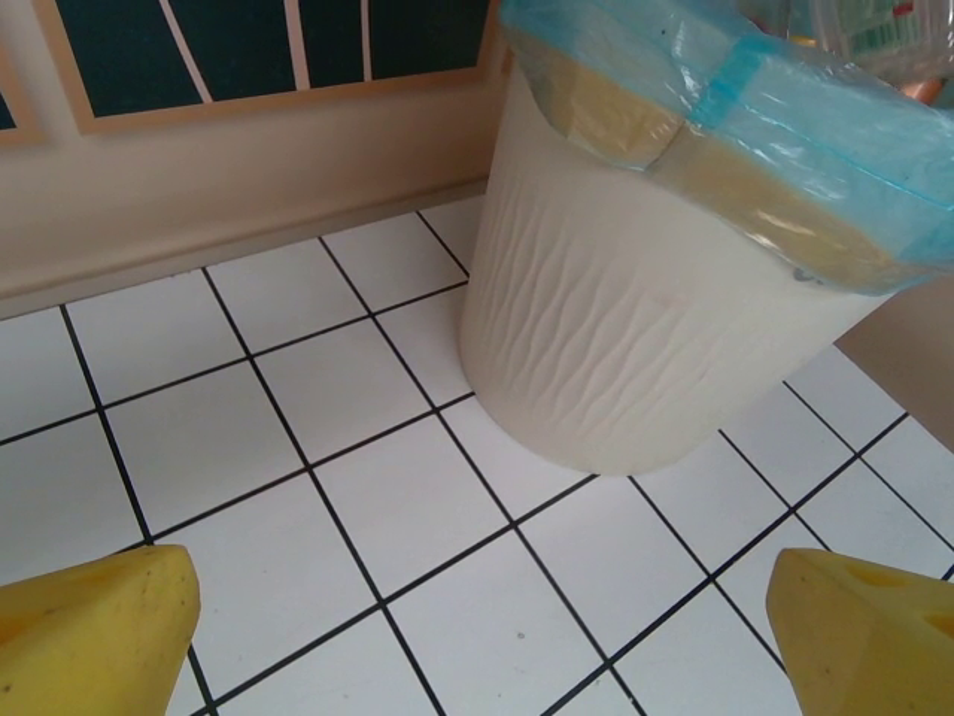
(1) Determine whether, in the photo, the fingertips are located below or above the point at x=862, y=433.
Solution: below
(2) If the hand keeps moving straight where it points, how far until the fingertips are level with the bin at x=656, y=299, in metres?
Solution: 0.207
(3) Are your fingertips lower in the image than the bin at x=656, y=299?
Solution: yes
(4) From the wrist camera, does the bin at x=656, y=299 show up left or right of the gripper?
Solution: right
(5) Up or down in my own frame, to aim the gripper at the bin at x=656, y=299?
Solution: down
